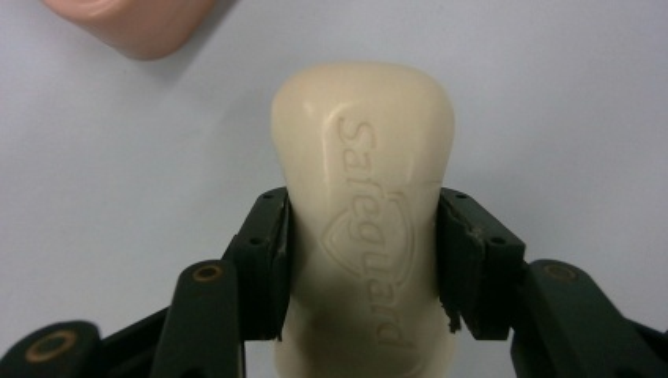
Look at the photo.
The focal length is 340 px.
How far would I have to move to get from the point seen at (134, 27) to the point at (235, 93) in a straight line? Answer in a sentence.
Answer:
Taking depth into account, the point seen at (134, 27) and the point at (235, 93) are 4.0 cm apart.
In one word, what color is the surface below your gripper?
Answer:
White
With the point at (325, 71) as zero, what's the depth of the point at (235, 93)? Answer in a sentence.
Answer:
The extra depth of the point at (235, 93) over the point at (325, 71) is 5.5 cm.
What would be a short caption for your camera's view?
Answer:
Gripper holding a Safeguard soap bar
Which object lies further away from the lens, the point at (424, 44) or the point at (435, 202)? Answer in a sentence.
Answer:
Depth comparison of the point at (424, 44) and the point at (435, 202): the farther is the point at (424, 44).
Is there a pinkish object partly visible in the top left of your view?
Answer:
Yes, there is
